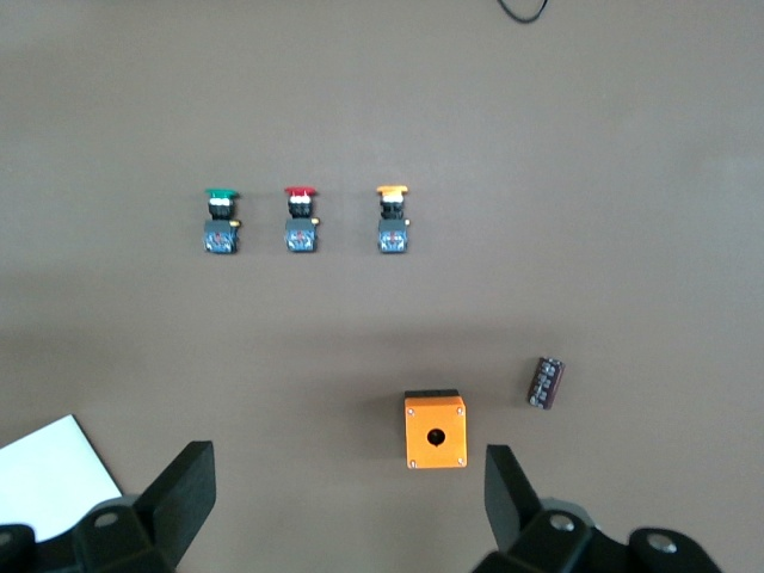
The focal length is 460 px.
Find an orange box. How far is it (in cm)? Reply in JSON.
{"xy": [433, 412], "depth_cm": 55.6}
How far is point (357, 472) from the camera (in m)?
0.630
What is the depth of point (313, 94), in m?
0.578
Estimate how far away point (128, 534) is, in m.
0.102
